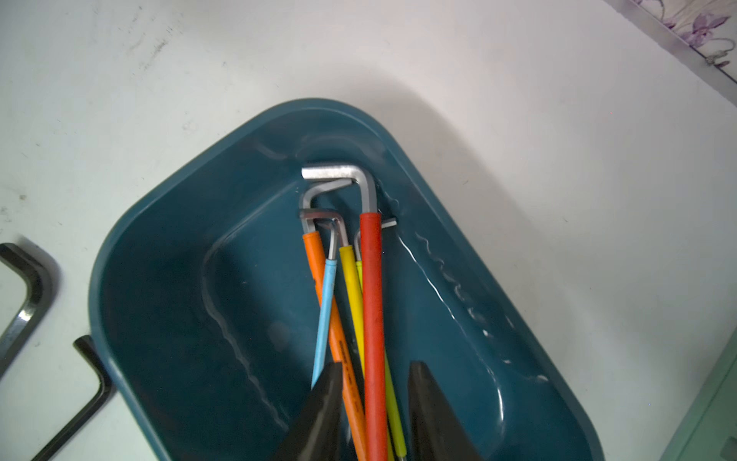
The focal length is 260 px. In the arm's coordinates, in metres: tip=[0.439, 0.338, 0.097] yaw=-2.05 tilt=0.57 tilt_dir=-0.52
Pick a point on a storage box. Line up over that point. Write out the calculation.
Storage box: at (159, 280)
Where the gripper would land: (368, 332)
Gap right in the image ≈ -0.119 m
Gap up in the image ≈ 0.029 m
Image right, in the arm's axes = (cos(yaw), sin(yaw)) = (cos(-2.05), sin(-2.05)) = (-0.461, -0.887)
Image up, in the arm's axes = (-sin(yaw), cos(yaw)) = (0.887, -0.461)
Move = gap right × image right + gap up × image up = -0.119 × (-0.461, -0.887) + 0.029 × (0.887, -0.461) = (0.081, 0.092) m
Goal = tip + move = (0.439, 0.338) + (0.081, 0.092) = (0.520, 0.430) m
Distance to move = √(0.081² + 0.092²) = 0.123 m
Lined up before moving (within 0.02 m)? 0.123 ≥ 0.02, so no
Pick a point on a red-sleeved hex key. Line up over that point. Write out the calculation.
Red-sleeved hex key: at (373, 299)
Where the gripper would land: (368, 332)
Gap right in the image ≈ 0.002 m
Gap up in the image ≈ 0.017 m
Image right, in the arm's axes = (cos(yaw), sin(yaw)) = (cos(-2.05), sin(-2.05)) = (-0.461, -0.887)
Image up, in the arm's axes = (-sin(yaw), cos(yaw)) = (0.887, -0.461)
Move = gap right × image right + gap up × image up = 0.002 × (-0.461, -0.887) + 0.017 × (0.887, -0.461) = (0.014, -0.010) m
Goal = tip + move = (0.439, 0.338) + (0.014, -0.010) = (0.453, 0.328) m
Distance to move = √(0.014² + (-0.010)²) = 0.017 m
Lined up before moving (within 0.02 m)? 0.017 < 0.02, so yes
